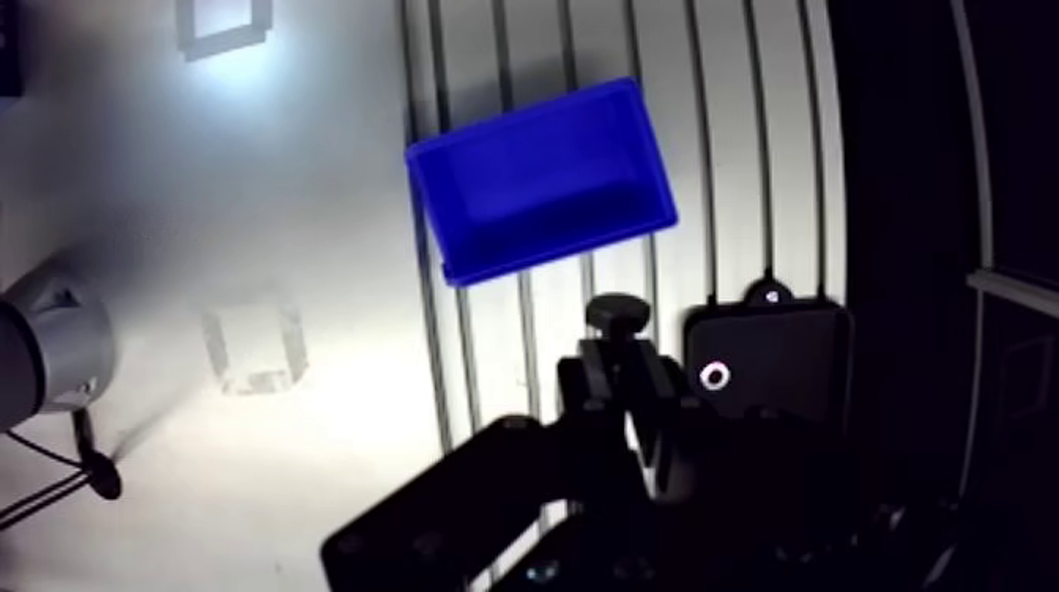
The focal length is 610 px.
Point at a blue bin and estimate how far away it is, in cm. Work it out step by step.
Location: (542, 186)
Edge pixels: (429, 218), (658, 148)
Size in pixels = √((658 − 429)² + (218 − 148)²) = 239 px
True size ≈ 17.1 cm
Distance from the camera = focal length × true size / size in pixels = 610 × 17.1 / 239 = 43.6 cm
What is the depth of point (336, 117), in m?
0.445
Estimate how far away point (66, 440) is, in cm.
53.1
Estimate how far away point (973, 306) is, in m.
1.379
